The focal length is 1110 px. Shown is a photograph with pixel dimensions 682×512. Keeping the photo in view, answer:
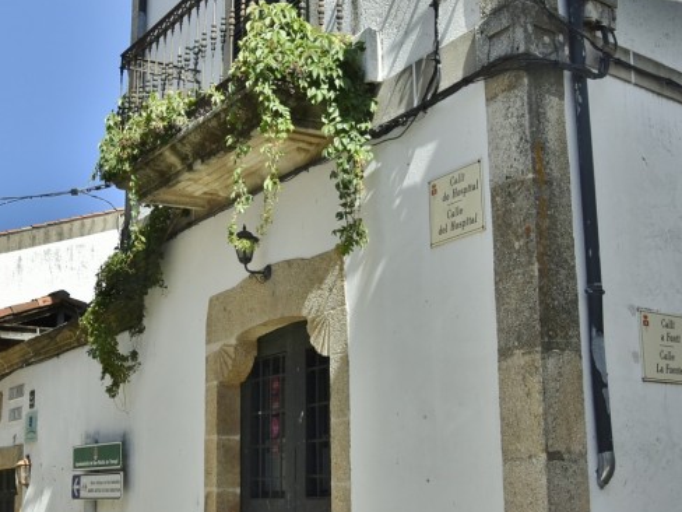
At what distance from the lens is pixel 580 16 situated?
563cm

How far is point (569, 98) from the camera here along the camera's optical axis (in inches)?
215

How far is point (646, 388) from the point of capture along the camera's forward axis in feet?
17.7

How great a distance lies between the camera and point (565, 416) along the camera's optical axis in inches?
196

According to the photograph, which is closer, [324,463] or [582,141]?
[582,141]

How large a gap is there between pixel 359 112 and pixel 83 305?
22.5 ft

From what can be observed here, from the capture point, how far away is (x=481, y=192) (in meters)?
5.47

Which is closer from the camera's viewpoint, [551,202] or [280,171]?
[551,202]

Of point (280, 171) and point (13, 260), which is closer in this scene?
point (280, 171)

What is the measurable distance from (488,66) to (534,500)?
2.09 m

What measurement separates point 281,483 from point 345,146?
7.34ft

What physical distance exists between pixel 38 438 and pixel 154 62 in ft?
13.8

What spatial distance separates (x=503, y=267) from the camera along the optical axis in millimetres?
5254

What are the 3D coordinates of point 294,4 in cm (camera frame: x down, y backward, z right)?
(-158, -694, -30)

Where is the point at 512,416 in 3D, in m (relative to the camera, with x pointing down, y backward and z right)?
(0.73, -5.07, 0.78)

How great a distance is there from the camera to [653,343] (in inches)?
216

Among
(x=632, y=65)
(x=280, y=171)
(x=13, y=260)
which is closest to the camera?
(x=632, y=65)

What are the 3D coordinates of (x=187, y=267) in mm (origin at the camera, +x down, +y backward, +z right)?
(87, -8122, -1129)

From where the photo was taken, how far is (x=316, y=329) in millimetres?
6466

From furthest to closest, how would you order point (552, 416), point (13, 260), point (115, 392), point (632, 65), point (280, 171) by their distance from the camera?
point (13, 260) > point (115, 392) > point (280, 171) > point (632, 65) > point (552, 416)

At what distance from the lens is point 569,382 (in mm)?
5039

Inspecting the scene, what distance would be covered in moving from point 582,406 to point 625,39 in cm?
206

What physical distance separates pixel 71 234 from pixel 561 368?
15745 millimetres
